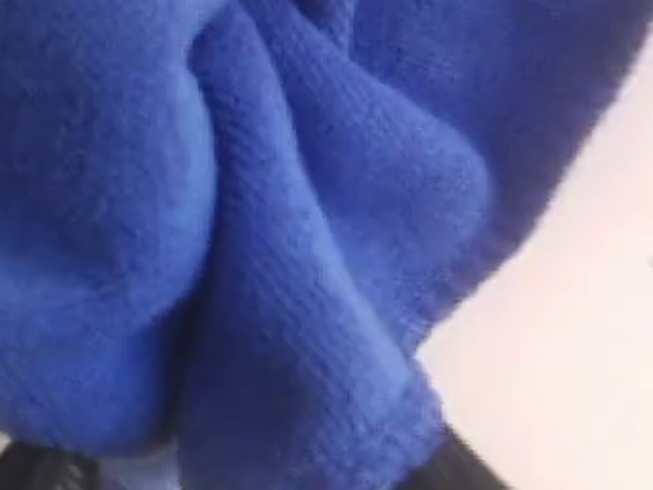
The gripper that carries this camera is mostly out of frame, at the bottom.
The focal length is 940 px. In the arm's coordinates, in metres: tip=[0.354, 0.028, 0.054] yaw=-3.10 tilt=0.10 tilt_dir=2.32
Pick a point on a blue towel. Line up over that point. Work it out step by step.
Blue towel: pixel (90, 132)
Where the gripper would land: (215, 307)
Gap right in the image ≈ -0.016 m
Gap up in the image ≈ 0.050 m
Image right, in the arm's axes = (cos(yaw), sin(yaw)) = (cos(-3.10), sin(-3.10)) = (-0.999, -0.042)
Image up, in the arm's axes = (-sin(yaw), cos(yaw)) = (0.042, -0.999)
Move = gap right × image right + gap up × image up = -0.016 × (-0.999, -0.042) + 0.050 × (0.042, -0.999) = (0.018, -0.049) m
Target = tip + move = (0.354, 0.028) + (0.018, -0.049) = (0.372, -0.021) m
Length of the move = √(0.018² + (-0.049)²) = 0.052 m
Lined up before the move (within 0.02 m)? 0.052 ≥ 0.02, so no
